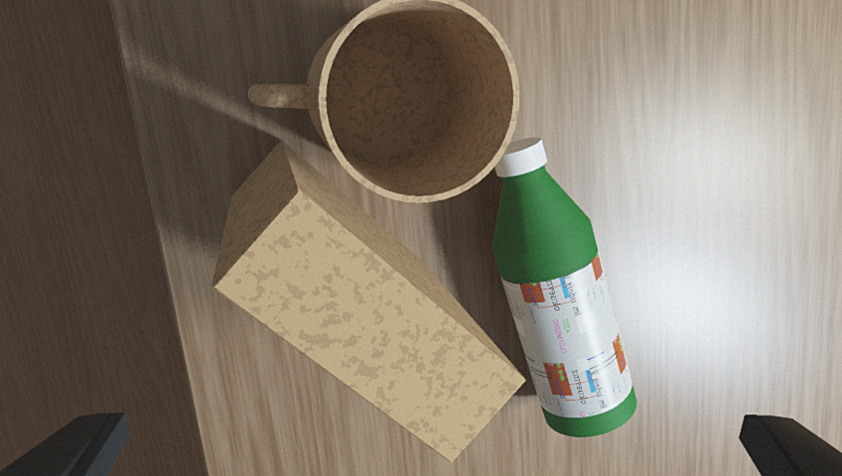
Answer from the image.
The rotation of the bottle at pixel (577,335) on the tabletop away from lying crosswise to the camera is 71°.
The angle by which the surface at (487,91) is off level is 89°.
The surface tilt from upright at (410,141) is 90°.
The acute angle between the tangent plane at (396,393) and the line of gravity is 90°.
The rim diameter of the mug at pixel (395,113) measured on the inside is 84 mm.
